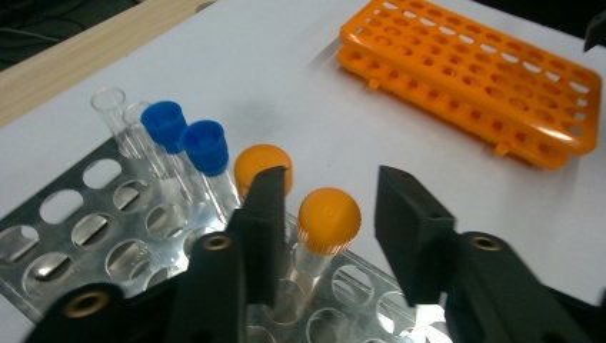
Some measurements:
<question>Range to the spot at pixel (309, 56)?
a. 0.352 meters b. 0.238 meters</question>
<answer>a</answer>
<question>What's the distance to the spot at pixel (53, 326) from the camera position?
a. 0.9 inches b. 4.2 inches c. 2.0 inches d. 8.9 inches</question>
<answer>c</answer>
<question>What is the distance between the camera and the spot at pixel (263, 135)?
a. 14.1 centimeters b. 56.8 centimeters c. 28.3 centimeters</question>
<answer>c</answer>
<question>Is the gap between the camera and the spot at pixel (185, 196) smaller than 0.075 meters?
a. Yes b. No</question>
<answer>b</answer>
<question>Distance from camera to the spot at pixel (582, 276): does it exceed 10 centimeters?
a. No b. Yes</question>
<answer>b</answer>
